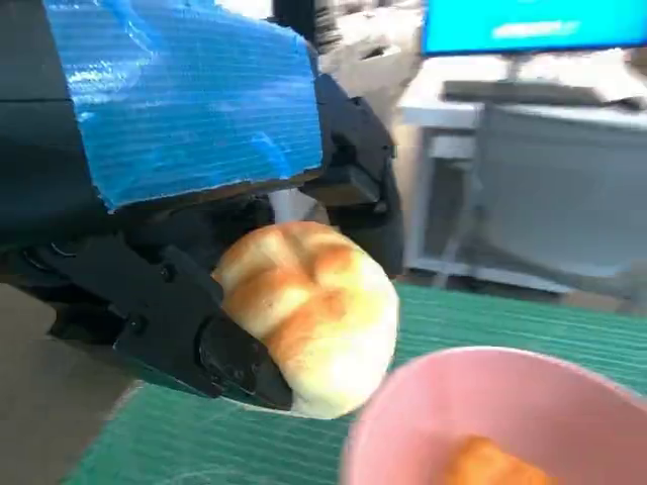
Input: Estimate how far from the lens pixel <158, 453> is. Roughly is fine.
Output: Approximately 12 inches
Input: what is distance of pixel <465, 249> to the camera
Roughly is fine.
Output: Approximately 43 inches
Input: i need the depth for pixel <201, 462>
Roughly is fine.
Output: Approximately 12 inches
Input: i need the depth for pixel <435, 405>
Roughly is fine.
Output: Approximately 11 inches
Input: how far away is pixel <521, 101> from the camera in this shot
Roughly is fine.
Output: Approximately 38 inches
Input: Estimate the distance between the camera and pixel <559, 198>. Roughly is fine.
Output: Approximately 35 inches
